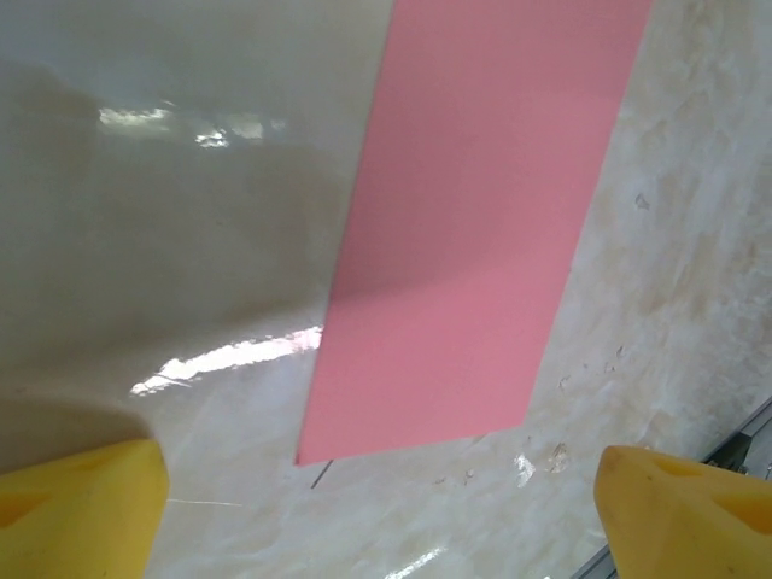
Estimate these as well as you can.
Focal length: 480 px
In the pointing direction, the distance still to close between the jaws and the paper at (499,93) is 6.5 centimetres.
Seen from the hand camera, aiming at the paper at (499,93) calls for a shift up.
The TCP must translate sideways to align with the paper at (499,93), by 3.0 centimetres right.
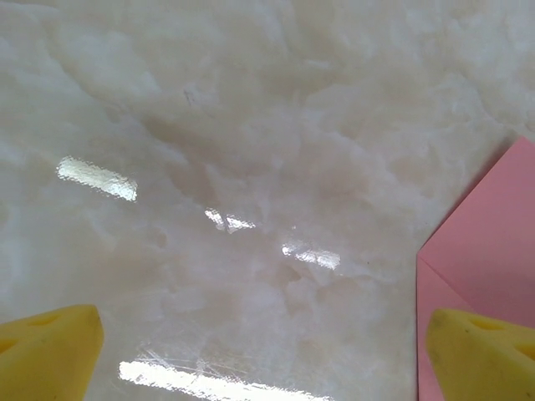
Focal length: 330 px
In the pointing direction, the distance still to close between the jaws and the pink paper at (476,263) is 9.2 centimetres.
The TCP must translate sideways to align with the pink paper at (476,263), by 12.8 centimetres right.
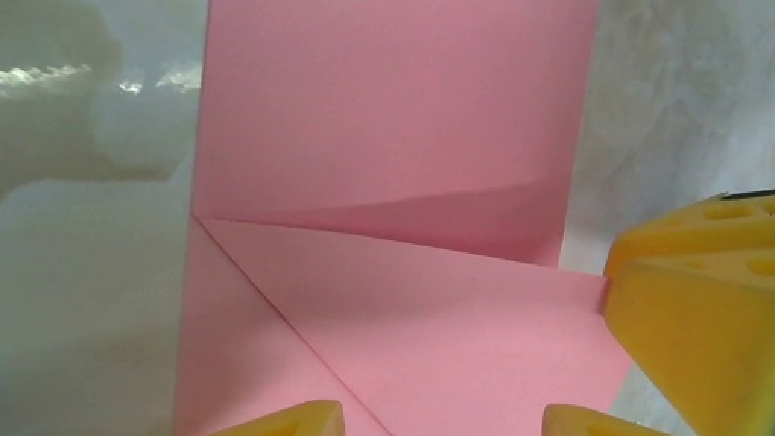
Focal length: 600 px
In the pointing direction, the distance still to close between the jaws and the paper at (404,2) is 4.6 centimetres.
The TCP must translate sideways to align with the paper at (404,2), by 0.8 centimetres left.
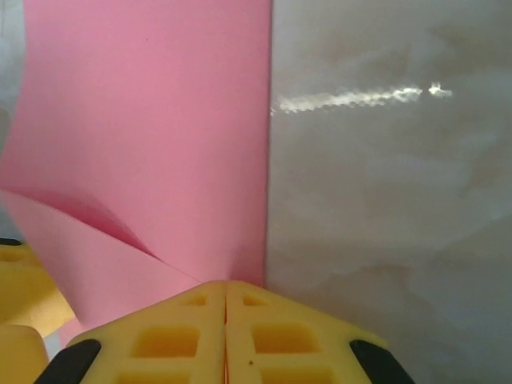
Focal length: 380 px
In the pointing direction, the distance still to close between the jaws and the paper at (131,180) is 3.0 centimetres.
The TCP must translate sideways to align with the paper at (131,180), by 2.8 centimetres left.
